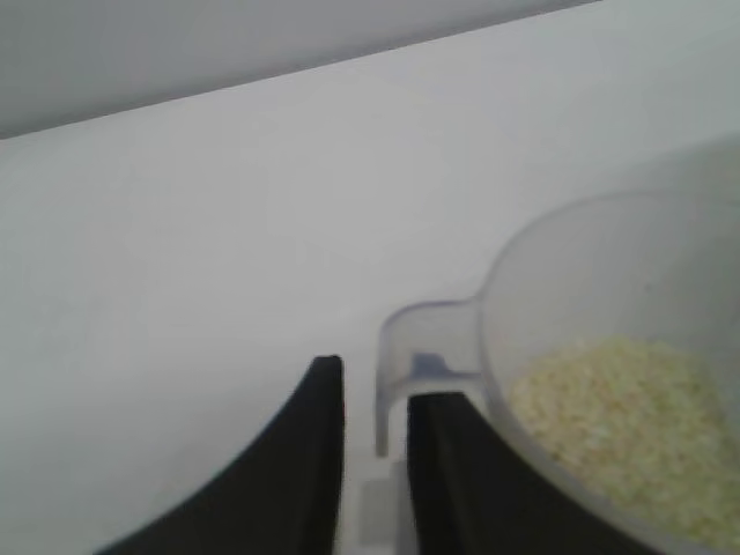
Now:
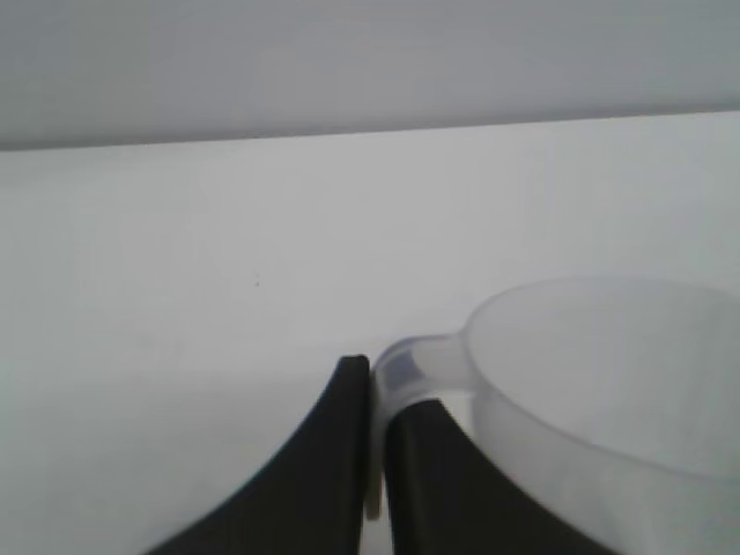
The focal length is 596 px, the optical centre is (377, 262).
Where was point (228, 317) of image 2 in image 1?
[146, 265]
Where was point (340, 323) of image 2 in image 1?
[258, 249]
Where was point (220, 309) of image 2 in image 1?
[137, 259]
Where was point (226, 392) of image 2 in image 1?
[152, 331]
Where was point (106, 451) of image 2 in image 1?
[40, 405]
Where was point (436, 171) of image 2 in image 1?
[339, 94]
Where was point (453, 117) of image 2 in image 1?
[352, 41]
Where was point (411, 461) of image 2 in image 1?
on the gripper
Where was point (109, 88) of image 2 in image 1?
out of view
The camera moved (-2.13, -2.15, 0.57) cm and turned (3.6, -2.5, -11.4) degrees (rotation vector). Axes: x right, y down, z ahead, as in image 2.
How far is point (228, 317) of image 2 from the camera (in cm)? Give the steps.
Same point in image 1: (146, 265)
Lens distortion: small
Corrected for the turn = (146, 265) rotated by (-3.6, 2.5, 11.4) degrees = (175, 259)
Disparity in y = 259 − 317 = -58 px
Pixels from centre = 259 − 262 = -3 px
Depth = (focal length × move down − pixels from centre × move ahead) / disparity = (596 × (-2.15) − (-3) × 0.57) / (-58) = (-1281.4 − (-1.71)) / (-58) = -1279.69 / (-58) = 22.1 cm
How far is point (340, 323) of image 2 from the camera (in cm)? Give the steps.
Same point in image 1: (258, 249)
Lens distortion: small
Corrected for the turn = (258, 249) rotated by (-3.6, 2.5, 11.4) degrees = (286, 266)
Disparity in y = 266 − 323 = -57 px
Pixels from centre = 266 − 262 = 4 px
Depth = (focal length × move down − pixels from centre × move ahead) / disparity = (596 × (-2.15) − 4 × 0.57) / (-57) = (-1281.4 − 2.28) / (-57) = -1283.68 / (-57) = 22.5 cm
